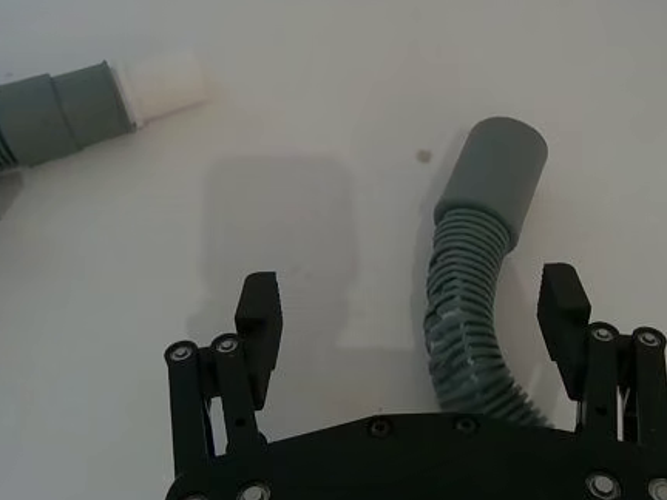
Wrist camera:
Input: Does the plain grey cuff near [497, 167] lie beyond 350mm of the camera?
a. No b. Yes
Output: a
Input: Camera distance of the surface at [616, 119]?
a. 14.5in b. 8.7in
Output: b
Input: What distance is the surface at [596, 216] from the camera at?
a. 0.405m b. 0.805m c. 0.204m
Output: c
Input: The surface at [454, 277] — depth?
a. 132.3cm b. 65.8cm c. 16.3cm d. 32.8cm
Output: c
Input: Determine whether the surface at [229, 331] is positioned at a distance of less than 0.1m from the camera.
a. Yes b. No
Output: b
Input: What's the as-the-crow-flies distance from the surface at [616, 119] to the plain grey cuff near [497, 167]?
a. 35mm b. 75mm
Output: b
